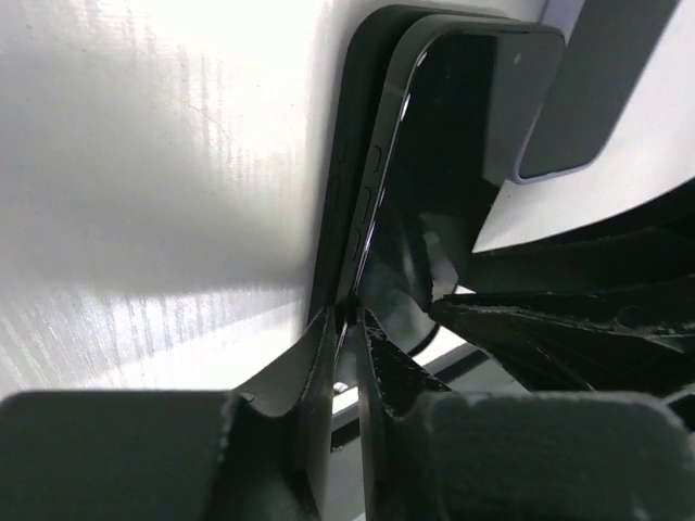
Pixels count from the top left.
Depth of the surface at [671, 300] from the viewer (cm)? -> 12.9 centimetres
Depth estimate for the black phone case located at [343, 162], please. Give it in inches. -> 4.6 inches
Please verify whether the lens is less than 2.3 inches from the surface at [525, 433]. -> yep
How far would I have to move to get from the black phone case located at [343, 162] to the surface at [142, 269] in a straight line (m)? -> 0.060 metres
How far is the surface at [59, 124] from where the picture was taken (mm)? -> 80 millimetres
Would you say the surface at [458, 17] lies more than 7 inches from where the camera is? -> nope
